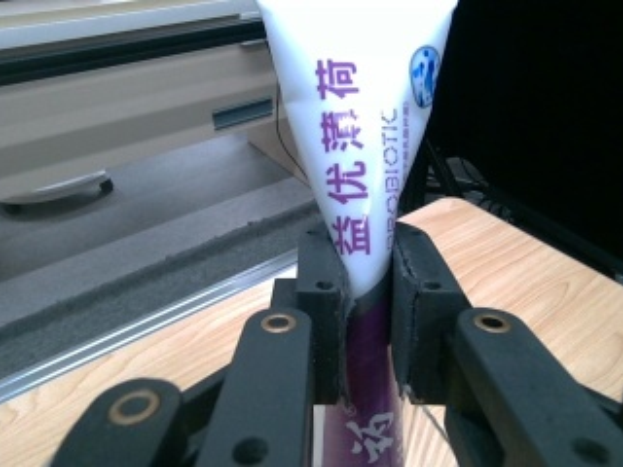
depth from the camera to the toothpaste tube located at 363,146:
8 centimeters.
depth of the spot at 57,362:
110 centimeters.
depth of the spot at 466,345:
7 centimeters.
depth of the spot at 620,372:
33 centimeters.
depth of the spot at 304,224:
153 centimeters.
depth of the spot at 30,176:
114 centimeters.
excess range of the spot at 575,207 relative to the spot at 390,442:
113 centimeters.
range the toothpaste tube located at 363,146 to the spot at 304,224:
145 centimeters.
